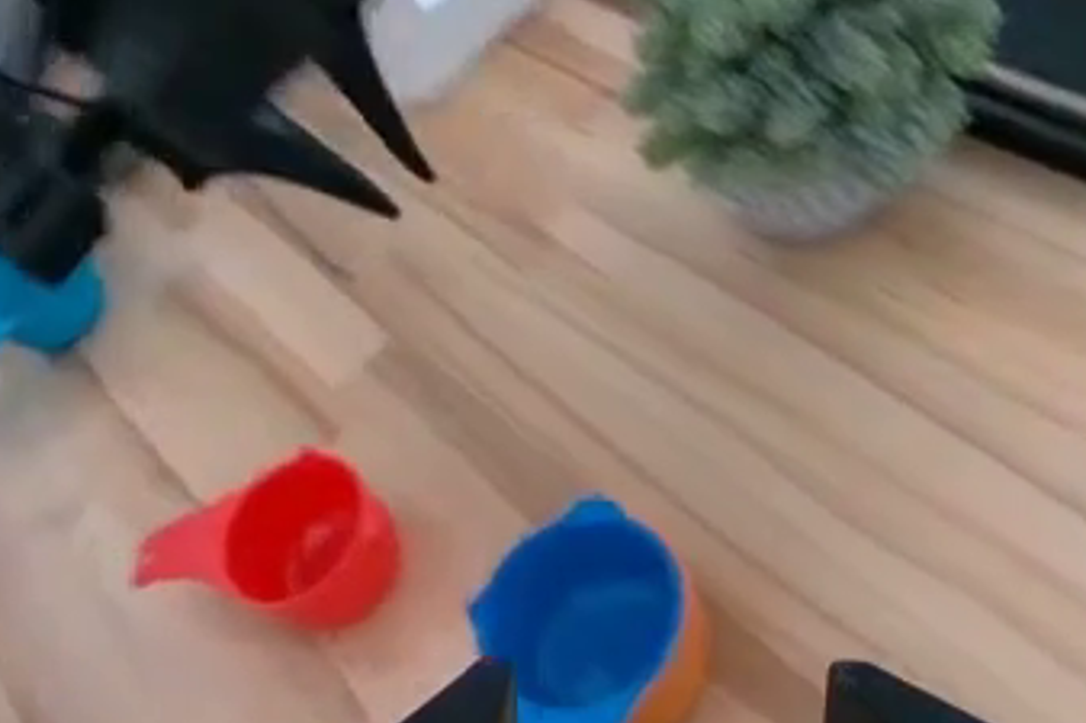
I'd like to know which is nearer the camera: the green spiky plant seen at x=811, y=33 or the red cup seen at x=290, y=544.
The green spiky plant

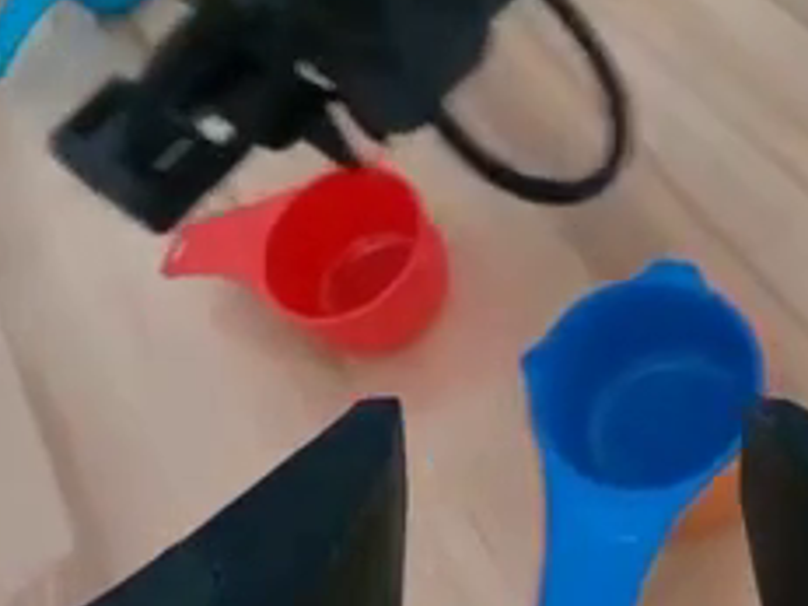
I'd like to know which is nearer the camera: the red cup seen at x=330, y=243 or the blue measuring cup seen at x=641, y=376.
The blue measuring cup

